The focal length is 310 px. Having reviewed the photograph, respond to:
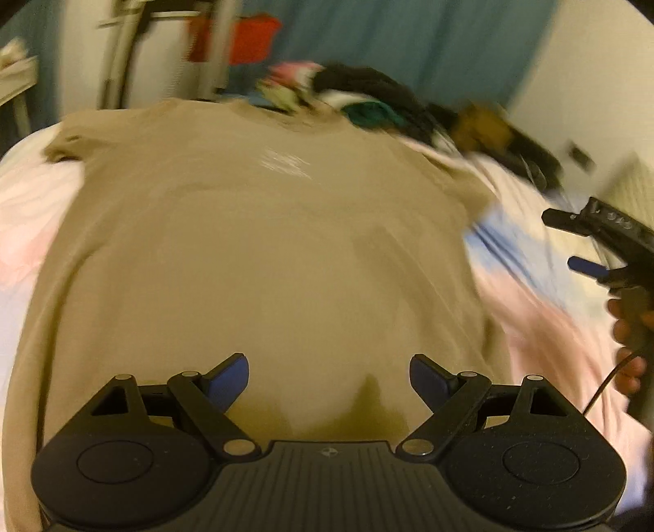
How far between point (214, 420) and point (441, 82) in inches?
73.29

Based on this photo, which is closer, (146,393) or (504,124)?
(146,393)

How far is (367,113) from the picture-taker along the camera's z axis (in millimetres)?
1007

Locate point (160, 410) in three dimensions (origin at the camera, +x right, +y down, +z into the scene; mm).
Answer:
(-55, 42, 82)

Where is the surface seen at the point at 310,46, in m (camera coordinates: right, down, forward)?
(-0.086, -1.110, 1.129)

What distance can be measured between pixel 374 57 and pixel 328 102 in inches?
23.98

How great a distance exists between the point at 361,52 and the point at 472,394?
161.4 cm

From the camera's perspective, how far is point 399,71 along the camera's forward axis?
1.301 m

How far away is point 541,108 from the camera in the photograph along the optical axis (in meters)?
1.335

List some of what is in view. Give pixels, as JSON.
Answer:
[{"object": "tan T-shirt", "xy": [254, 254]}]

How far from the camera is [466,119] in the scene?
1397 mm

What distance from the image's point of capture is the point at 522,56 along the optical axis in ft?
4.096

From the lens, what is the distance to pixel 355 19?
1056mm

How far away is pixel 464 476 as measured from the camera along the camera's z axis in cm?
4.7

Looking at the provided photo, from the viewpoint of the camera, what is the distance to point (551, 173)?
1165 mm

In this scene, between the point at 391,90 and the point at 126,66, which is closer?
the point at 126,66

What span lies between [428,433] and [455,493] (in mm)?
21

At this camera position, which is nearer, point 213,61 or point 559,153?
point 213,61
